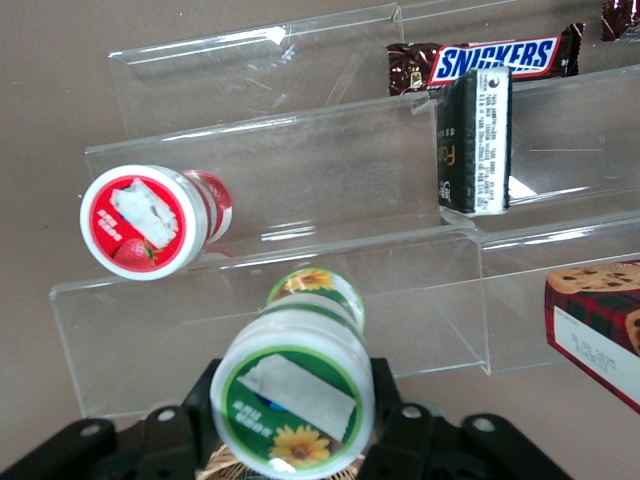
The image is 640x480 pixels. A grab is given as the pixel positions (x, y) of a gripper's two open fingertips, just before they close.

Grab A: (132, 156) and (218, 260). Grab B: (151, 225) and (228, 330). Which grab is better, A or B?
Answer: A

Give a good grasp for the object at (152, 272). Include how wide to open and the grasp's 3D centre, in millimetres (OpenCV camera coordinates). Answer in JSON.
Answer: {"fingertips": [[145, 146], [183, 284]], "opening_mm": 76, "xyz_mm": [-85, -12, 205]}

